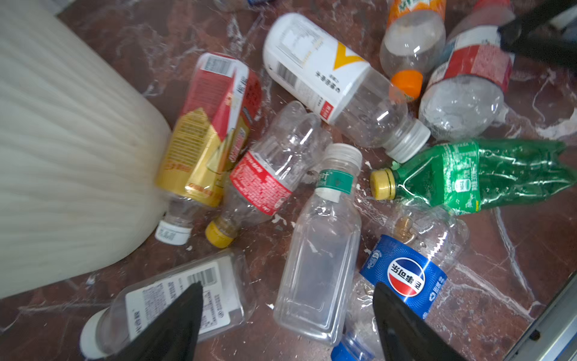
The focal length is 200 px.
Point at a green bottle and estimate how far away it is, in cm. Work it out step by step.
Position in the image: (477, 174)
Edges: (468, 141), (478, 211)
Apparent span = √((478 - 468)² + (211 - 141)²) = 71 px
Physical span ≈ 6.2 cm
Depth = focal length · physical span / apparent span = 200 · 6.2 / 71 = 17.5 cm
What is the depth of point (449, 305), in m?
0.20
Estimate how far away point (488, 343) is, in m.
0.19
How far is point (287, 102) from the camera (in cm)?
26.1
